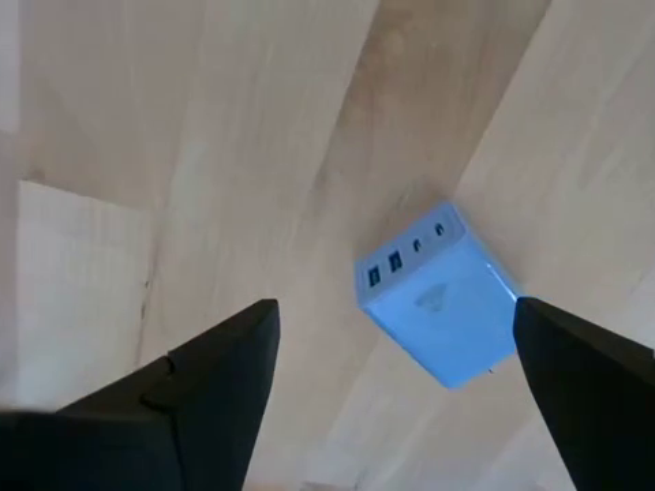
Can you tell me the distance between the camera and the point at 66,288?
0.578 ft

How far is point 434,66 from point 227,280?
10.7 cm

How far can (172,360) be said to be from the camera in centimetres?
7.4

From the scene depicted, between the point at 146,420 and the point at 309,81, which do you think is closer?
the point at 146,420

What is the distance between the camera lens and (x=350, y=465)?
0.771 feet

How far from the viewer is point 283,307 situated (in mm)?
181

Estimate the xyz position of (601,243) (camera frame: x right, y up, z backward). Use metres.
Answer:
(0.108, 0.001, -0.166)

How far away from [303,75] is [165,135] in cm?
4.9

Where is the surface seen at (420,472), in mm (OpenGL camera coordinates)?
(51, -124, -239)

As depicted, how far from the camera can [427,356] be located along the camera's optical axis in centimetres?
15.8

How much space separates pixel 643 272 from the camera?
0.173 m

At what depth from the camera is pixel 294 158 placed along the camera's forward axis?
0.491ft

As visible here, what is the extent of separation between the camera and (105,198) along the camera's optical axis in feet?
0.515

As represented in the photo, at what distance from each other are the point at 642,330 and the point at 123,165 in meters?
0.223

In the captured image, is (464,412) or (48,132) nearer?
(48,132)

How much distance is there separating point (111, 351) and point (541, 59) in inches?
7.75

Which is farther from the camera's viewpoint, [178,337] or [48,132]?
[178,337]
